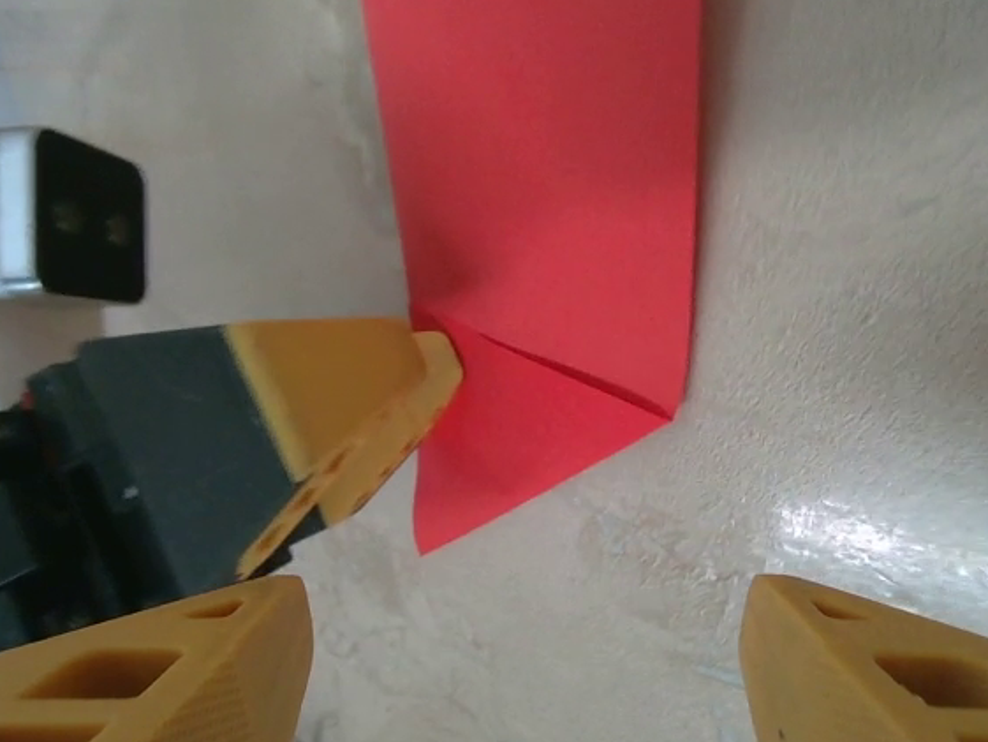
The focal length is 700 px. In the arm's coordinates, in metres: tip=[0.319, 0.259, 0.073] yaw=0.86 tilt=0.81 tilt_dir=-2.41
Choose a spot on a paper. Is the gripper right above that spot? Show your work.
Paper: pixel (536, 60)
Spot straight below the gripper: (763, 449)
Gap right in the image ≈ -0.058 m
Gap up in the image ≈ 0.070 m
Image right, in the arm's axes = (cos(yaw), sin(yaw)) = (cos(0.86), sin(0.86)) = (0.652, 0.758)
Image up, in the arm's axes = (-sin(yaw), cos(yaw)) = (-0.758, 0.652)
Move = gap right × image right + gap up × image up = -0.058 × (0.652, 0.758) + 0.070 × (-0.758, 0.652) = (-0.091, 0.002) m
Target = tip + move = (0.319, 0.259) + (-0.091, 0.002) = (0.228, 0.261) m
Length of the move = √((-0.091)² + 0.002²) = 0.091 m
Lined up (within 0.02 m)? 0.091 ≥ 0.02, so no
